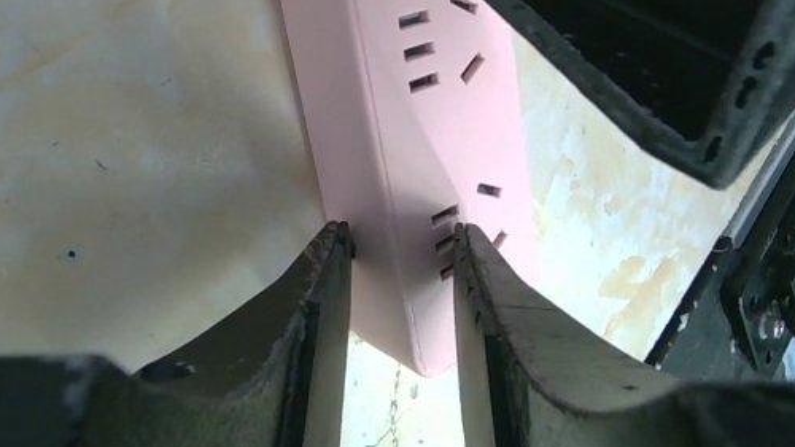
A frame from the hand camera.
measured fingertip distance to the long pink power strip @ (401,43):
1.7 in
